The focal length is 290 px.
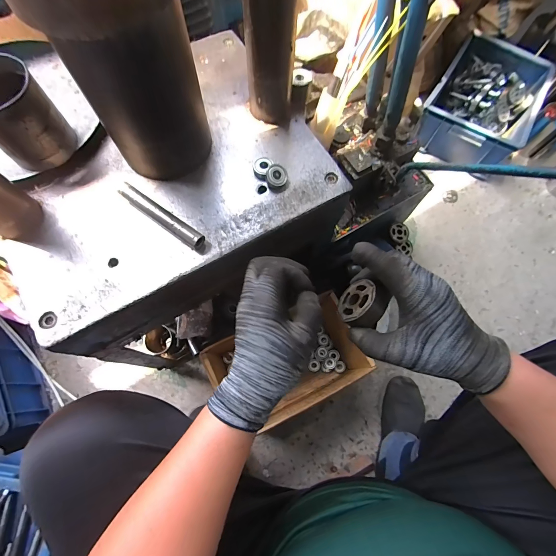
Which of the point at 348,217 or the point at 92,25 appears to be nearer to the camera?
the point at 92,25

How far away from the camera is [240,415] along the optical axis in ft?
0.828

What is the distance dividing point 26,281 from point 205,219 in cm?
23.6

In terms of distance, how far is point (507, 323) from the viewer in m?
0.796

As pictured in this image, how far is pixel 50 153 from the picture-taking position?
0.383 metres

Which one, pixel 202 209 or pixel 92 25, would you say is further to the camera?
pixel 202 209

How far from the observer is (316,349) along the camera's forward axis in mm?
729

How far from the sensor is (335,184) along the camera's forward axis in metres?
0.433

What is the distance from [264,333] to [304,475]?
1.947 feet

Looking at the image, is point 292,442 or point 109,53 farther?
point 292,442

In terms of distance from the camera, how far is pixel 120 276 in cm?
37.4

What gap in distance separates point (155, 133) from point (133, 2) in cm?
13.2

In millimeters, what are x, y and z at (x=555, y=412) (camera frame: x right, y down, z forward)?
(244, 119, 253)

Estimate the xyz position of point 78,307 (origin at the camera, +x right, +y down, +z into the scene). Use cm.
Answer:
(-24.8, 3.7, 35.8)

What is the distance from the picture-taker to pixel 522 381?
262 millimetres

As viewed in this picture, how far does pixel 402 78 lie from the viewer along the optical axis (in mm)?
438

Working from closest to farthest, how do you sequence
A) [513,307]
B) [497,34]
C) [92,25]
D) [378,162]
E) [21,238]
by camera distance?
[92,25]
[21,238]
[378,162]
[513,307]
[497,34]

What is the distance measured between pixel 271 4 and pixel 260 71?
0.068 m

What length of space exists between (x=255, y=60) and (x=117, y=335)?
1.360 ft

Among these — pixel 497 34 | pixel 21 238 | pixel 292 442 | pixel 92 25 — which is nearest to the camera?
pixel 92 25

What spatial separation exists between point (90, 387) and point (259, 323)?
696 millimetres

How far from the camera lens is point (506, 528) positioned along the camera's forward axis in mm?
315

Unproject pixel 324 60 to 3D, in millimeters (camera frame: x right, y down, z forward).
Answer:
(91, -421, 592)
